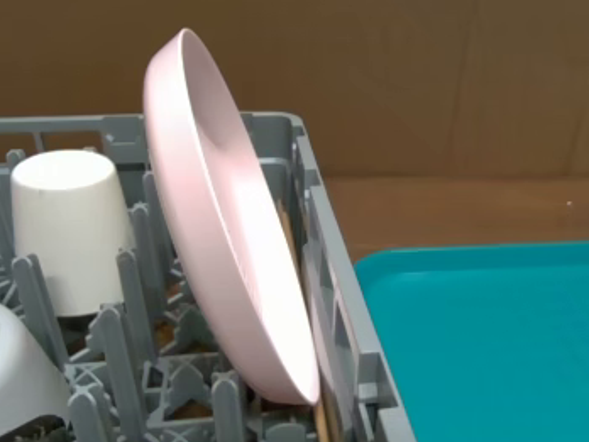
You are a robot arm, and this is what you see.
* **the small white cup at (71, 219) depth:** 12.2 in.
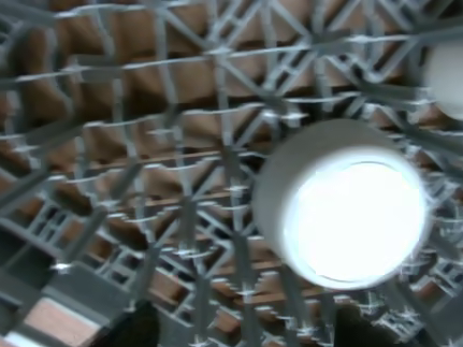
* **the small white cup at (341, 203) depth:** 8.2 in.
